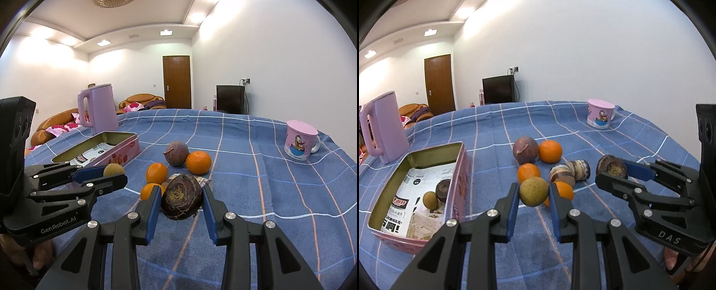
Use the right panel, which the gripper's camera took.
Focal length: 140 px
- Which lies at the greater depth: the smaller orange at pixel 529,172 or the big orange at pixel 550,151?
- the big orange
- Which lies at the greater depth: the spot at 601,100 or the yellow-green round fruit at pixel 533,191?
- the spot at 601,100
- Which lies at the greater depth: the spot at 485,110 or the blue checked cloth at pixel 616,142?
- the spot at 485,110
- Which lies at the greater depth: the spot at 481,186 or the spot at 485,141?
- the spot at 485,141
